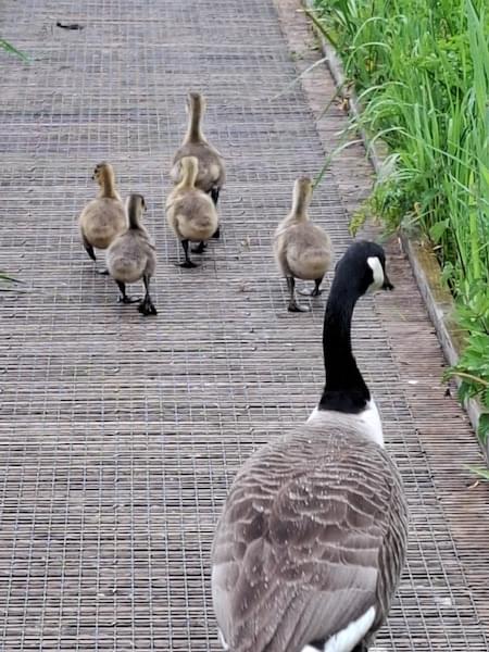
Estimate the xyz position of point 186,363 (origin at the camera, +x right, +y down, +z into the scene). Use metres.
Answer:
(-0.24, 0.16, 9.57)

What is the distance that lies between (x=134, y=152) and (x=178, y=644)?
6.37 metres

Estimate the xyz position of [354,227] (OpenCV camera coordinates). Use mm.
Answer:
(531, -473, 10990)

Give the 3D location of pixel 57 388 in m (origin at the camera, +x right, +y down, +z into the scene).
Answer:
(-0.76, 0.25, 9.22)

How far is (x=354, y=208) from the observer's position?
1183 centimetres

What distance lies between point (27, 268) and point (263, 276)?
1119 mm

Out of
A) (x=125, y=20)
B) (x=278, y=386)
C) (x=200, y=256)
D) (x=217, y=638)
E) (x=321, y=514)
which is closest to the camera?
(x=321, y=514)

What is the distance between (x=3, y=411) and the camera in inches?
352

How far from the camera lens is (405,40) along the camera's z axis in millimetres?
11571

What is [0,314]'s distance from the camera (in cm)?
1014

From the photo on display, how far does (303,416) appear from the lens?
8.96 m

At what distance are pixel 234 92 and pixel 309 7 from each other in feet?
6.56

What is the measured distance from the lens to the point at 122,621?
715 cm

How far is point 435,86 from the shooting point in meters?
10.8

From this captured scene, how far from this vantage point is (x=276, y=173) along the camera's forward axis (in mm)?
12628

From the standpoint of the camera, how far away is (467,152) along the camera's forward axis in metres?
9.44

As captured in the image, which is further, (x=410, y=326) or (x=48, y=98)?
(x=48, y=98)

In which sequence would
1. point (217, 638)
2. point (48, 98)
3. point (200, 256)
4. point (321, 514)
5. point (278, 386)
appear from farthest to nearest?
point (48, 98) > point (200, 256) > point (278, 386) > point (217, 638) > point (321, 514)

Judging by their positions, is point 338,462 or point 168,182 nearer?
point 338,462

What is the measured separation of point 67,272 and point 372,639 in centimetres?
488

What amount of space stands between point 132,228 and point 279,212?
5.46ft

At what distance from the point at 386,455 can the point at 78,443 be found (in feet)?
6.99

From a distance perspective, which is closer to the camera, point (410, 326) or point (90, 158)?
point (410, 326)
